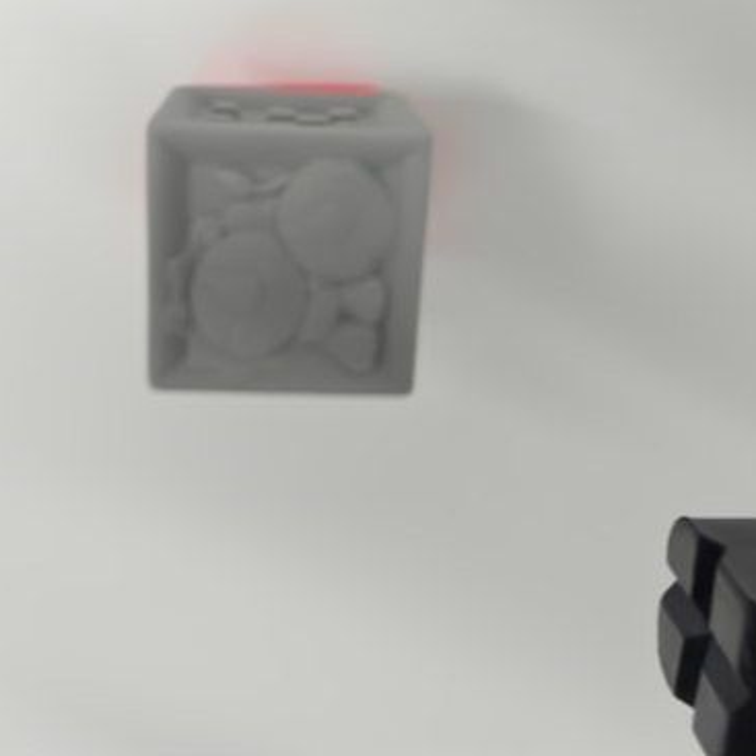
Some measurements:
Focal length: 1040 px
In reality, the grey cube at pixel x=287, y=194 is 5.3 centimeters wide.
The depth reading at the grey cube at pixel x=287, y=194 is 20.2 centimeters.
